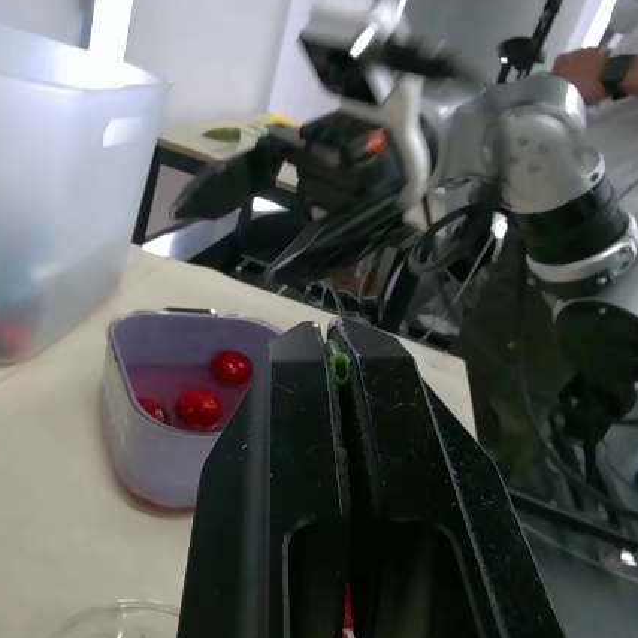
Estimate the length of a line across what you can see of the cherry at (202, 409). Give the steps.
Actual span: about 3.1 cm
Endpoints: (177, 409), (221, 409)
Apparent span = 221 - 177 = 44 px
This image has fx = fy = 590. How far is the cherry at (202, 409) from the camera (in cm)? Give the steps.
Distance = focal length * actual span / apparent span = 590 * 3.1 / 44 = 41.6 cm
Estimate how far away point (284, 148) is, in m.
0.31
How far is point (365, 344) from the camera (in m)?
0.08
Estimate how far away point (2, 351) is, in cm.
45.6
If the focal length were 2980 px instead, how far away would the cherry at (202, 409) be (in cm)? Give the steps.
Distance = focal length * actual span / apparent span = 2980 * 3.1 / 44 = 210.0 cm
